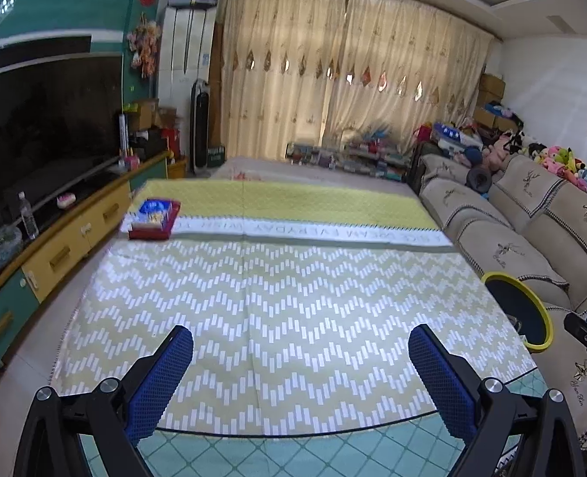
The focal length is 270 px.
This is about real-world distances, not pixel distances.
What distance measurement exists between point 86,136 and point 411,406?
2.08m

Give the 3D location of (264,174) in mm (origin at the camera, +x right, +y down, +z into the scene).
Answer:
(-243, -540, 2199)

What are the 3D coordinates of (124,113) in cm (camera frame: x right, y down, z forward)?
(-126.8, -96.4, 154.3)

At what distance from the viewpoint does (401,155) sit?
8.506 feet

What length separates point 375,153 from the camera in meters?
2.56

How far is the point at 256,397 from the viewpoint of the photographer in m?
0.20

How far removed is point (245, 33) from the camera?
216.3 cm

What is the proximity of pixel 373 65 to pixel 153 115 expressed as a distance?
2.18m

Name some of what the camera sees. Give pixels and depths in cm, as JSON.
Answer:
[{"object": "table", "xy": [282, 299], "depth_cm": 30.0}, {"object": "blue-and-white packet", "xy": [153, 208], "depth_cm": 38.5}]

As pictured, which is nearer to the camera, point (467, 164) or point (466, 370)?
point (466, 370)

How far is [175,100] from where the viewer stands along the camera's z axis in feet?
6.90

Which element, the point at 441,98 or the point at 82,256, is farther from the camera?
the point at 441,98

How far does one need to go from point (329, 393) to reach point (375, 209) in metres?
0.39

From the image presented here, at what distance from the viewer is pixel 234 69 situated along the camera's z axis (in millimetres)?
2387

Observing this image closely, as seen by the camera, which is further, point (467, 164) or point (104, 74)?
point (467, 164)

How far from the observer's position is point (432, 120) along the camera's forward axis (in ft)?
8.05

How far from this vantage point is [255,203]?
484 mm

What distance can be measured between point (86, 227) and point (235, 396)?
156.6 cm
